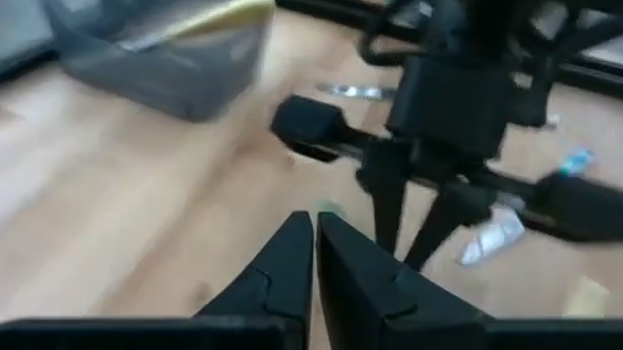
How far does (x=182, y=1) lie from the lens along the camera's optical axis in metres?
0.469

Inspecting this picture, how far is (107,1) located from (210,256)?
1.152ft

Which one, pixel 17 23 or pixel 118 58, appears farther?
pixel 17 23

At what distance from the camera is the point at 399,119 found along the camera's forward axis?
23.3 centimetres

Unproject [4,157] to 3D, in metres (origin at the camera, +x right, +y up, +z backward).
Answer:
(-0.237, 0.013, -0.310)

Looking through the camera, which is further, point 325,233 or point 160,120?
point 160,120

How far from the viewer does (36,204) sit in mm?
284

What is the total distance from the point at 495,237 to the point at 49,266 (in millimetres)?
311

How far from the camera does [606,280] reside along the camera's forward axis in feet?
1.057

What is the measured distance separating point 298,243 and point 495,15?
0.186 m

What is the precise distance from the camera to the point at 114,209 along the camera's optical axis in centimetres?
29.3

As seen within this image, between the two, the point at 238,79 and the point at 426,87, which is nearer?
the point at 426,87

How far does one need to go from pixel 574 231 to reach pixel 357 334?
0.185 metres

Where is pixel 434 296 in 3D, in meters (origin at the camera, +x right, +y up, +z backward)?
(0.018, -0.018, -0.066)

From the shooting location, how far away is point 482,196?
0.226 meters

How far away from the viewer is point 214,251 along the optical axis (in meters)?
0.282

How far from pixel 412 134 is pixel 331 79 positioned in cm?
27.0

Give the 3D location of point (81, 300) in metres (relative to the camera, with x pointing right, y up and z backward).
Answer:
(-0.134, -0.073, -0.240)

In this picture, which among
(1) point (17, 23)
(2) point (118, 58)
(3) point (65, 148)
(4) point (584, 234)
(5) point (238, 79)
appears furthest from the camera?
(1) point (17, 23)

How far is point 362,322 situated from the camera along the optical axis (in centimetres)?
7.0

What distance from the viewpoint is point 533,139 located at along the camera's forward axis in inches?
17.95

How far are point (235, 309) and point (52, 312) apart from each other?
22.7cm

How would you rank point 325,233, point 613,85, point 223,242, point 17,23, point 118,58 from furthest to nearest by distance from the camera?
1. point 17,23
2. point 613,85
3. point 118,58
4. point 223,242
5. point 325,233
